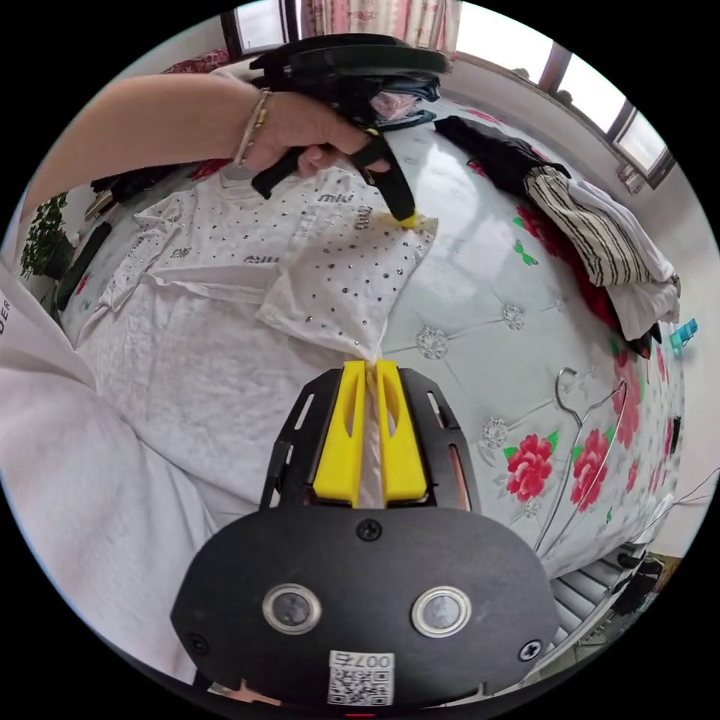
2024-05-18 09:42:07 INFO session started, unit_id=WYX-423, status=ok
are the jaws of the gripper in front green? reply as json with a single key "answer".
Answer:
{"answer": "no"}
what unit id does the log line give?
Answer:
the unit id in the log line is WYX-423.
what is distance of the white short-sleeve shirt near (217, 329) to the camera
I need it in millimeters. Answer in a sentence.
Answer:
It's roughly 199 millimetres from the lens.
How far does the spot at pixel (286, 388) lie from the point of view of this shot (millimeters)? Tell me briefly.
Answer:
Roughly 192 millimetres.
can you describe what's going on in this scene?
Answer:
a gripper with yellow jaws is holding part of a white studded shirt, while a person's hand holds another black tool with a yellow tip near the fabric. the shirt is spread on a shiny pale surface with red flower prints, with other clothes and a metal hanger lying around. there are windows and a patterned curtain in the background.
